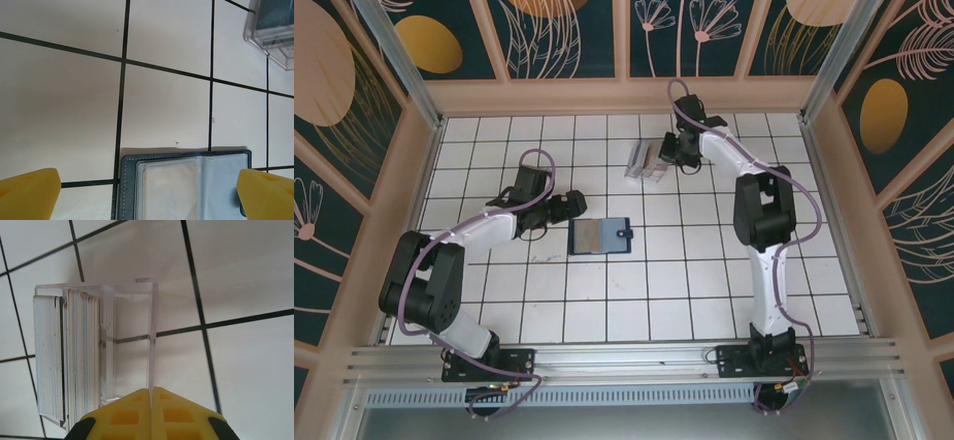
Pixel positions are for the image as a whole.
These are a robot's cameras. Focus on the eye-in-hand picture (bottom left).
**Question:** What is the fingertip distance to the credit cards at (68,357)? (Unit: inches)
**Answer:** 2.5 in

